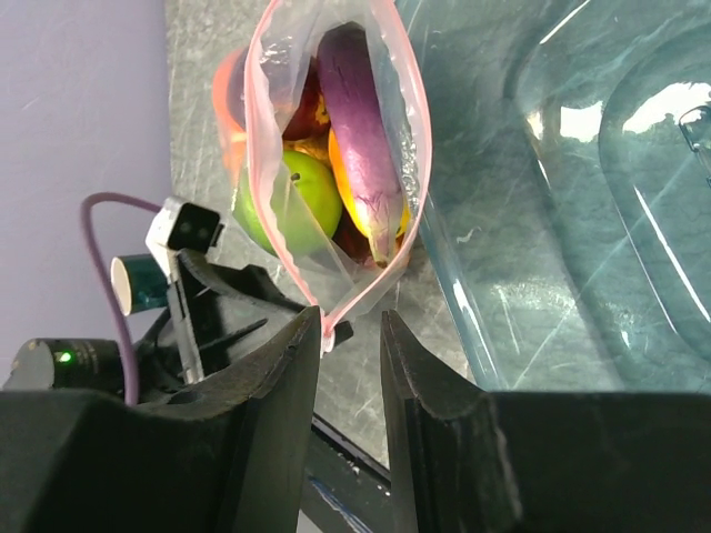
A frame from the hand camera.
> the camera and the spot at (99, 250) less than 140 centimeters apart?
yes
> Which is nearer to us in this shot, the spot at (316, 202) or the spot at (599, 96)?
the spot at (599, 96)
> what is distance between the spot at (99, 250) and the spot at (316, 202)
54.6 centimeters
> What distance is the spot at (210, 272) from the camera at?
30.9 centimeters
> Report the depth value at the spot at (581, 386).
27.5 centimeters
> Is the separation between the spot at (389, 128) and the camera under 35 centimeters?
yes
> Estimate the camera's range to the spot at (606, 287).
25.7 centimeters
